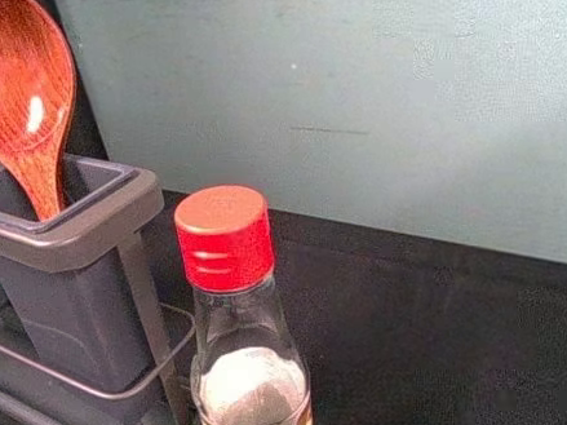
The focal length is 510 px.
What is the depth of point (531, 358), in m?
0.310
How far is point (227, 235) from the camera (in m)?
0.147
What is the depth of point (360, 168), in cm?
79.2
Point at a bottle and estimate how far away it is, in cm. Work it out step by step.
Pixel: (255, 421)
Endpoints: (192, 365), (299, 353)
Apparent span = sqrt((299 - 192)^2 + (365 - 353)^2) = 108 px
Actual span ≈ 4.1 cm
Distance from the camera = focal length * actual span / apparent span = 510 * 4.1 / 108 = 19.4 cm
